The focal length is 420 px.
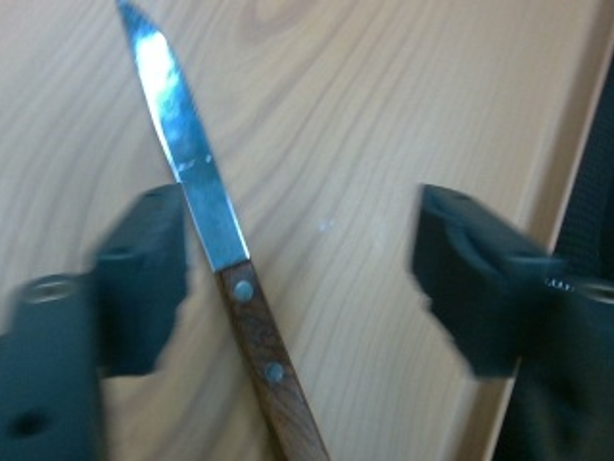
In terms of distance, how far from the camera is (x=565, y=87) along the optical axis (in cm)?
20.9

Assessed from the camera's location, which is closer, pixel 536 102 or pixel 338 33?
pixel 338 33

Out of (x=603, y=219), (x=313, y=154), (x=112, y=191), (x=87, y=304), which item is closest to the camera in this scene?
(x=87, y=304)

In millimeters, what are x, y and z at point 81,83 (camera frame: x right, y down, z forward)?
(-81, -53, 143)

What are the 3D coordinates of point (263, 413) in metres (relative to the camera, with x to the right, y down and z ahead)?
(-0.015, 0.063, 0.141)

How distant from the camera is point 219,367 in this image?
140 mm

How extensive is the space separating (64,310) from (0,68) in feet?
0.394

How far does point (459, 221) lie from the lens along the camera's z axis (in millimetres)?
88

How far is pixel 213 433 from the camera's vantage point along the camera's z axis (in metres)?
0.136

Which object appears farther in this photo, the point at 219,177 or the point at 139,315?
the point at 219,177

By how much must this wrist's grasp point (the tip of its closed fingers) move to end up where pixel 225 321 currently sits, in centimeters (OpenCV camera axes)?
(-2.9, 3.0, 3.1)

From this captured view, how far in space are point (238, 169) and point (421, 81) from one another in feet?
0.302

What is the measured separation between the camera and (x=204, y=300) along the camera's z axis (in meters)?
0.142

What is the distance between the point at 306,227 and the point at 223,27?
0.086 metres

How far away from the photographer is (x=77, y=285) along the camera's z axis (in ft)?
0.227

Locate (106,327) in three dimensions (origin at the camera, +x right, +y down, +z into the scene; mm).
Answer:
(-37, 18, 73)

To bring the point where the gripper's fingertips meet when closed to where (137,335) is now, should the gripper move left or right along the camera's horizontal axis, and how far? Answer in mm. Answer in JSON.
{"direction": "left", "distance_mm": 32}

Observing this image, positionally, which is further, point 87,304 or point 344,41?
point 344,41

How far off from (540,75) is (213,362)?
0.196 m

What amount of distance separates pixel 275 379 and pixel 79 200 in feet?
0.295

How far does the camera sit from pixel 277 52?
0.168m

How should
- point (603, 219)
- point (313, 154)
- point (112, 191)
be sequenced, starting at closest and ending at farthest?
point (112, 191) < point (313, 154) < point (603, 219)

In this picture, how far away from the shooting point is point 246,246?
15.0cm

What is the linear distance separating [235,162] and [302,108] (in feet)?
0.119

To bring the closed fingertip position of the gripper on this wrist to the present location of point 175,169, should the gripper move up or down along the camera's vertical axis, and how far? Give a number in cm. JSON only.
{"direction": "up", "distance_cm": 2.4}

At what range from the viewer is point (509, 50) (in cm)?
20.4

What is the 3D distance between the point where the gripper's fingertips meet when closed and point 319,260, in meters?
0.046
